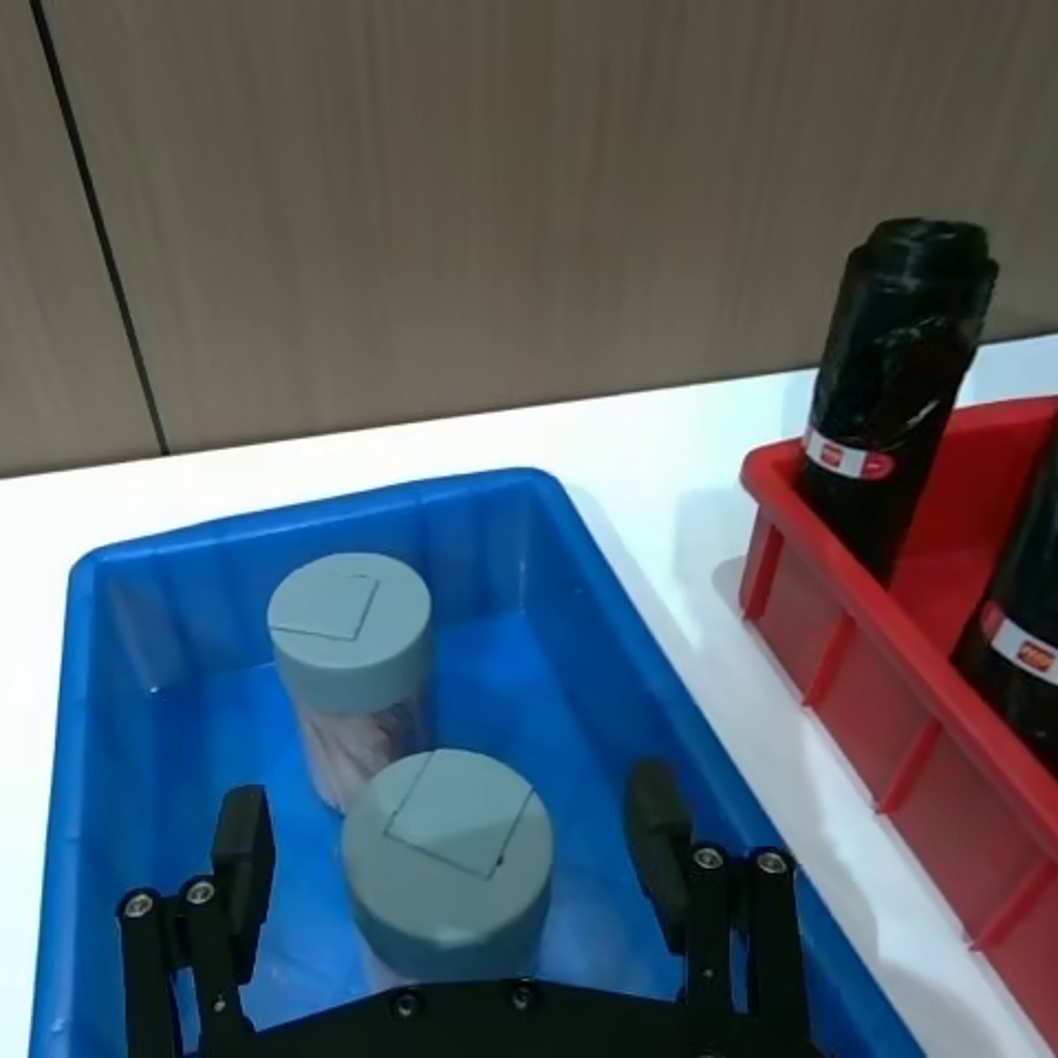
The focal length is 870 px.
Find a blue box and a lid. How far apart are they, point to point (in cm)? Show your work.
Blue box: at (556, 684), depth ≈ 33.4 cm
Lid: at (351, 616), depth ≈ 25.3 cm
Gap in the image plane ≈ 8.1 cm
Depth gap = 33.4 - 25.3 = 8.1 cm
Distance = √(gap in the image plane² + depth gap²) = √(8.1² + 8.1²) = 11.5 cm
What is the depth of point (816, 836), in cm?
29.0
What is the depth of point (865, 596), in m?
0.27
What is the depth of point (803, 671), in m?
0.33
